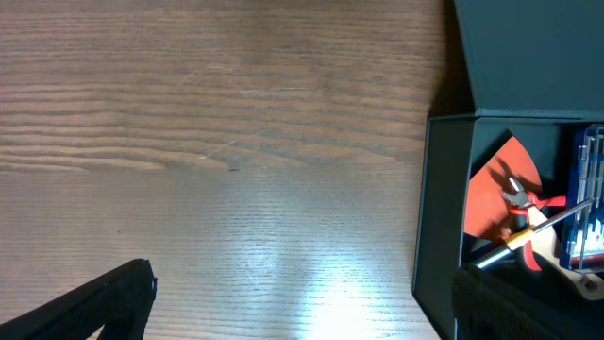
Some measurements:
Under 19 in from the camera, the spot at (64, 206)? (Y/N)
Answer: Y
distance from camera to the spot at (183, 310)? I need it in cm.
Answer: 31.3 cm
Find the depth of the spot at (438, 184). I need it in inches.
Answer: 10.5 in
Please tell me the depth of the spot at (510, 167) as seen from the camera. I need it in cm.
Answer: 28.2 cm
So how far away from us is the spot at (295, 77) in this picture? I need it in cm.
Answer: 28.3 cm
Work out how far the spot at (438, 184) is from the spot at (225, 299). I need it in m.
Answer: 0.236 m
